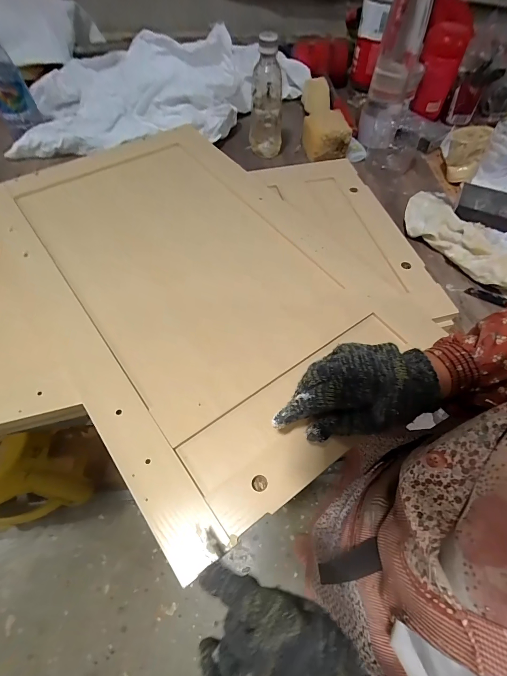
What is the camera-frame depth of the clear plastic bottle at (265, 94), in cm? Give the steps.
Opposite edges: (266, 31), (265, 158)
Physical size parallel to the image plane ≈ 23.9 cm
Size in pixels = √((266 − 265)² + (158 − 31)²) = 127 px
Focal length ≈ 300 px
Distance = focal length × physical size ÷ size in pixels = 300 × 23.9 ÷ 127 = 56.5 cm
